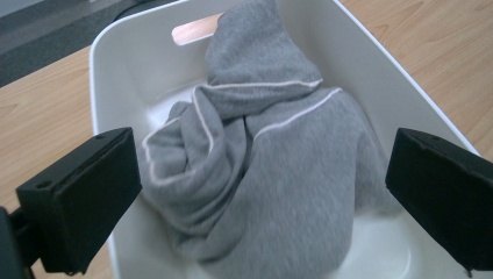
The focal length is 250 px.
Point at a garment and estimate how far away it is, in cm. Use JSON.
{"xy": [268, 169], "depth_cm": 16.4}
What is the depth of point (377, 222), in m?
0.217
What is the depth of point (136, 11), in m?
1.329
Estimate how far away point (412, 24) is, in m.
0.321
